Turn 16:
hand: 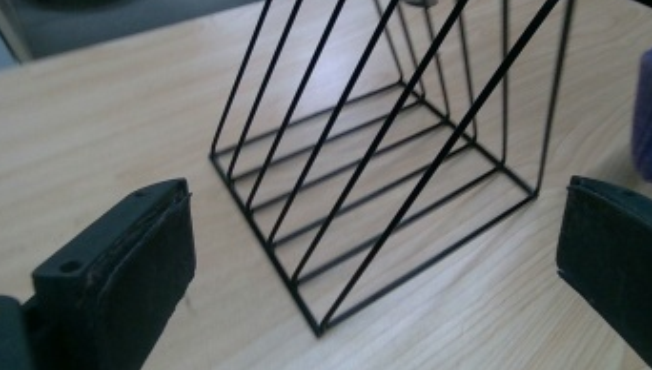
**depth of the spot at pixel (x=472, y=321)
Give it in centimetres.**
about 24.5 cm

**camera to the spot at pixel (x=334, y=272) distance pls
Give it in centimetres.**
about 26.3 cm

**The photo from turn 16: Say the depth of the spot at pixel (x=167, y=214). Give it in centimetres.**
about 7.9 cm

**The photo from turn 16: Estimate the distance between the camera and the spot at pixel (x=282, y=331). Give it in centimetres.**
about 23.9 cm

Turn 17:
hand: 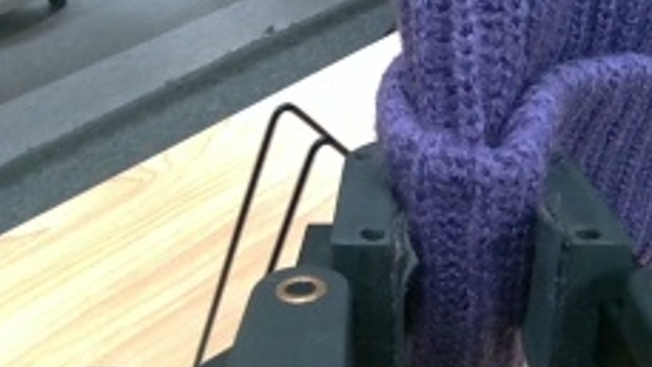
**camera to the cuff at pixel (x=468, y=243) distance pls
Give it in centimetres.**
about 8.2 cm

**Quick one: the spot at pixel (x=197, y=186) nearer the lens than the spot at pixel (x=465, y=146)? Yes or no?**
no

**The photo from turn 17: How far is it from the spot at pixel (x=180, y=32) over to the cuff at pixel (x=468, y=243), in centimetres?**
about 164.6 cm

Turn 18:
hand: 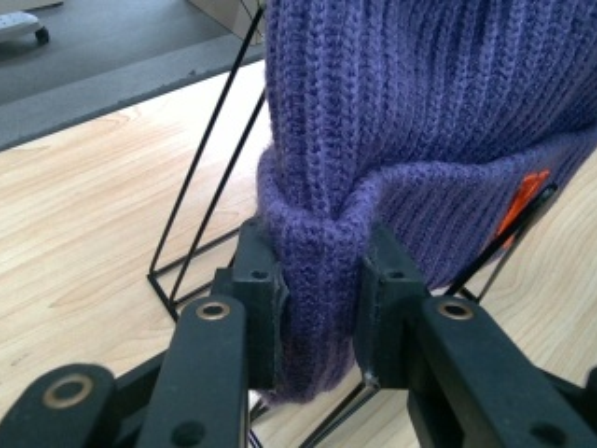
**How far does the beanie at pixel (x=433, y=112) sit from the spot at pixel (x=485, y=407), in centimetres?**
about 5.9 cm

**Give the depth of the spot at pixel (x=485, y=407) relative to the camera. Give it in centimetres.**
about 5.0 cm

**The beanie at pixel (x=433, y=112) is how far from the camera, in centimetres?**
about 8.7 cm

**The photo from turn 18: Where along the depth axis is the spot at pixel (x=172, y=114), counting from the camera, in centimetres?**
about 41.5 cm

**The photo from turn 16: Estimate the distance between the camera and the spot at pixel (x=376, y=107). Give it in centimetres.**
about 36.3 cm

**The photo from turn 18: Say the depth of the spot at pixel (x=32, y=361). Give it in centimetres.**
about 24.6 cm

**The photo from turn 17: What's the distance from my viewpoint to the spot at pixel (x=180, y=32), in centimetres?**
about 163.0 cm

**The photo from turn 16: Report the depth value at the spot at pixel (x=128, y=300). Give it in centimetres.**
about 6.7 cm

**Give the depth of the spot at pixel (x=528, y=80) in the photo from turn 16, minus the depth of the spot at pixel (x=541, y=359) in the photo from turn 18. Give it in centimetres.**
10.8 cm

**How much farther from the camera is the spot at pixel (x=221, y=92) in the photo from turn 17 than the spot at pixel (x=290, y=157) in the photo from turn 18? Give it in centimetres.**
138.9 cm

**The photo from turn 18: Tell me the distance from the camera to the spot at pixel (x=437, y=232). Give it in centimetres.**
about 11.4 cm

